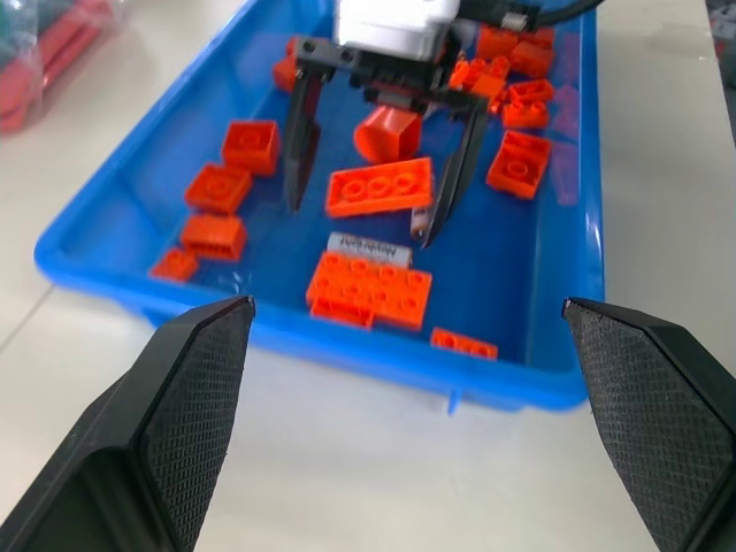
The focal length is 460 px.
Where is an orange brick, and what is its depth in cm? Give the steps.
Position in the image: (395, 186)
Opposite edges: (328, 194), (431, 181)
Size in the image = sqrt((431 - 328)^2 + (194 - 181)^2) = 104 px
Physical size ≈ 5.9 cm
Depth = focal length * physical size / size in the image = 460 * 5.9 / 104 = 26.1 cm
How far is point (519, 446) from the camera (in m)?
0.199
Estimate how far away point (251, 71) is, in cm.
30.1
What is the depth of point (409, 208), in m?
0.270
